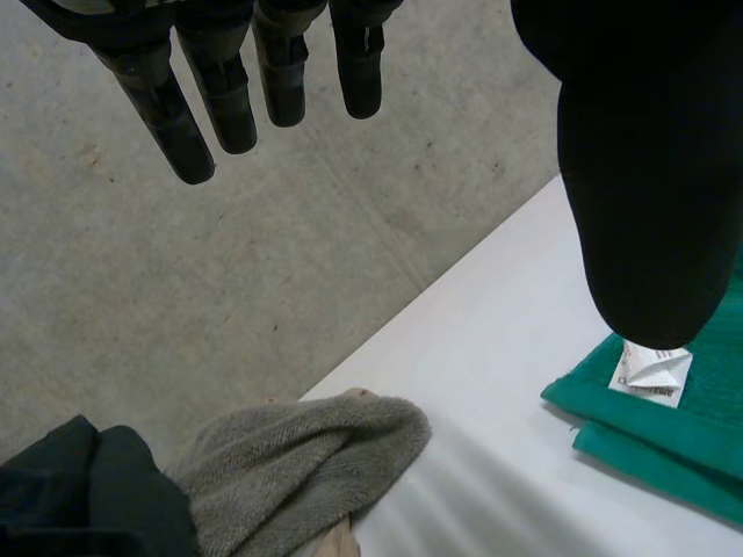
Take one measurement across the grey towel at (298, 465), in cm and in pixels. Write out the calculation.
True size ≈ 17.2 cm
Opposite edges: (193, 514), (420, 409)
Size in pixels = √((420 − 193)² + (514 − 409)²) = 250 px
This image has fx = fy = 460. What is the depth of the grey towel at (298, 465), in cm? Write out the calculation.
Depth = focal length × true size / size in pixels = 460 × 17.2 / 250 = 31.6 cm
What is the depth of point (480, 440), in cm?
31.9
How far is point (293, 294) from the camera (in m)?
0.63
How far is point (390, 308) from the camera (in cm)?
67.7
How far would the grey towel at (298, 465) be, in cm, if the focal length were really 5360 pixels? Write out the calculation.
Depth = focal length × true size / size in pixels = 5360 × 17.2 / 250 = 368.8 cm
